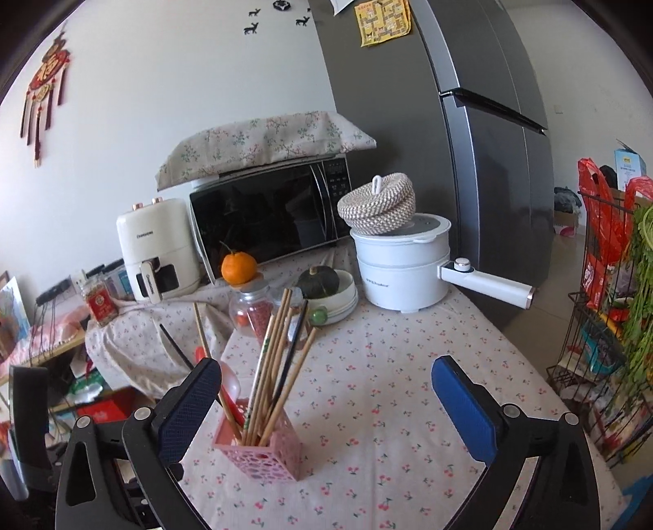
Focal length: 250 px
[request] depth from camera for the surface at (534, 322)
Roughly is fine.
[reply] approximately 769 millimetres
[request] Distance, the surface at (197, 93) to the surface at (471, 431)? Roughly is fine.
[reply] approximately 1129 millimetres
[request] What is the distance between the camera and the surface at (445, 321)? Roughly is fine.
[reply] approximately 486 millimetres
